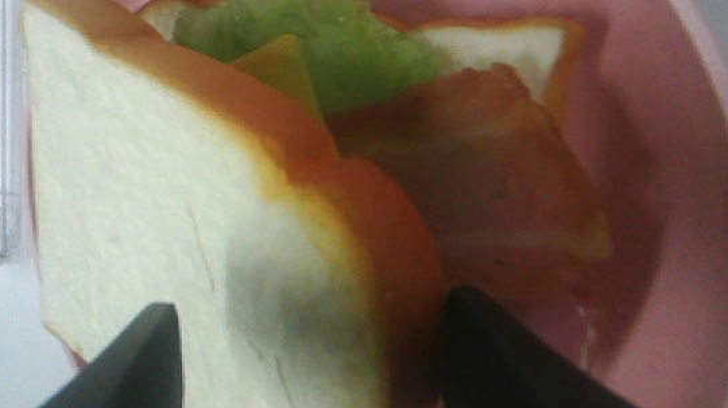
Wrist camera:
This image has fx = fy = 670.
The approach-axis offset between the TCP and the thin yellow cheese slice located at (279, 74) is 5 cm.
